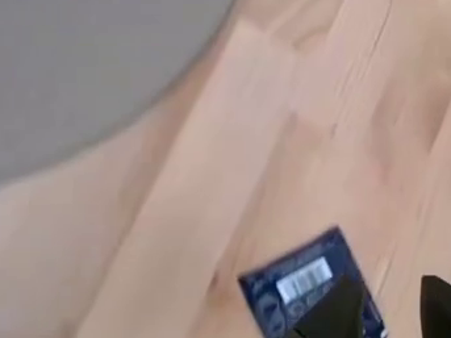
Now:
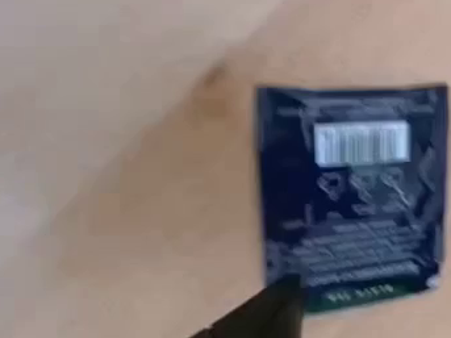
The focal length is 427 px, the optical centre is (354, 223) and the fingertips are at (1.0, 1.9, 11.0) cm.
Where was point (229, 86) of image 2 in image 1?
[223, 284]
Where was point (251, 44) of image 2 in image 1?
[226, 255]
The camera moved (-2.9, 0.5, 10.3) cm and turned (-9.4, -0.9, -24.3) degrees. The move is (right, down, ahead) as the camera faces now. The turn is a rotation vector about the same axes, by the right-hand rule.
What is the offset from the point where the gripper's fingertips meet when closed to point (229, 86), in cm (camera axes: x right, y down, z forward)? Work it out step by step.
In image 1: (223, 284)
Lens distortion: small
Without the rotation = (223, 284) rotated by (9.4, 0.9, 24.3) degrees = (231, 158)
Parallax in y = 158 - 86 = 72 px
Pixels from centre = 158 - 223 = -65 px
Depth = (focal length × move down - pixels from centre × move ahead) / parallax = (427 × 0.5 - (-65) × 10.3) / 72 = (213.5 - (-669.5)) / 72 = 883 / 72 = 12.3 cm
Right of the camera = (x - centre x) × depth / focal length = (229 - 354) × 12.3 / 427 = -3.6 cm
Down from the camera = (y - centre y) × depth / focal length = (86 - 223) × 12.3 / 427 = -3.9 cm
From the fingertips = (right, down, depth) - fingertips = (-3.6, -3.9, 12.3) - (1.0, 1.9, 11.0) = (-4.6, -5.8, 1.3) cm
Between the fingers? no
